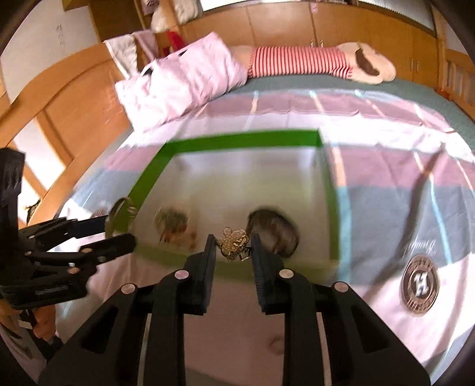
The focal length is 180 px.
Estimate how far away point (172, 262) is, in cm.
20.5
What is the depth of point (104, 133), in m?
0.553
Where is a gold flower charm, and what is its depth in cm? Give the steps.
Position in the image: (233, 244)
Edges: (232, 229), (232, 261)
Span in pixels = 261 - 229 = 32 px
Actual span ≈ 2.2 cm
Distance = focal length * actual span / span in pixels = 180 * 2.2 / 32 = 12.4 cm
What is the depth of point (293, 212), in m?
0.243
